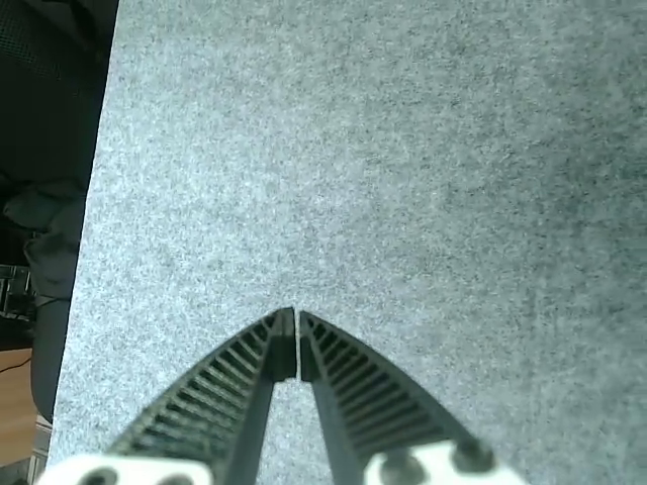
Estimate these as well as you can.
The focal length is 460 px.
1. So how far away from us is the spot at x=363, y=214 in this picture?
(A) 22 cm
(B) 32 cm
B
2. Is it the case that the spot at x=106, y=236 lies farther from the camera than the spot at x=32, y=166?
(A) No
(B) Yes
A
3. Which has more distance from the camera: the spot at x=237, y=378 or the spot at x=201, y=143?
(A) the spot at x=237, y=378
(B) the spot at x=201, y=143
B
